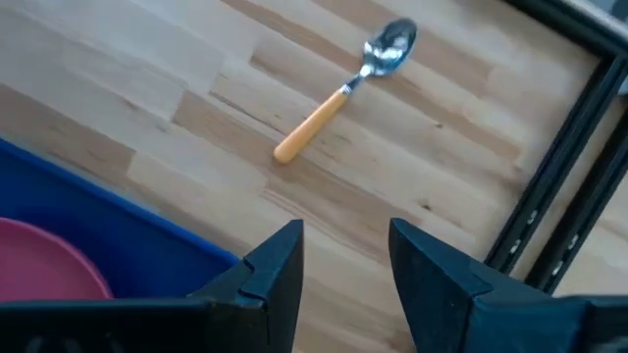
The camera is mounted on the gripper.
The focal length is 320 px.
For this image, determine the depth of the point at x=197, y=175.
34.0 cm or so.
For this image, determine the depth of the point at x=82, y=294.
33.6 cm or so.
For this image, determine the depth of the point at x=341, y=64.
33.4 cm or so.
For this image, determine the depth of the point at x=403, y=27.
31.1 cm or so.
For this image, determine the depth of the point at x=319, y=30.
32.9 cm or so.
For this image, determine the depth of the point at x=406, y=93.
33.9 cm or so.
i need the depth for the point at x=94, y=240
34.2 cm.
